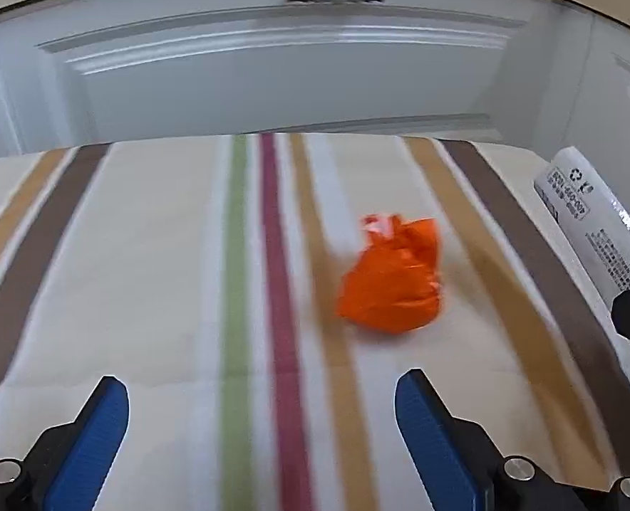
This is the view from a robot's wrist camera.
For pixel [569, 211] versus pixel [184, 249], the deeper object is pixel [184, 249].
Pixel [449, 436] has a depth from the camera of 9 cm.
Looking at pixel [255, 482] and pixel [184, 366], what sits nearer the lens is pixel [255, 482].
distance from pixel [569, 211] to pixel [449, 436] is roughly 14 cm
Pixel [83, 33] is at a depth of 38 cm.
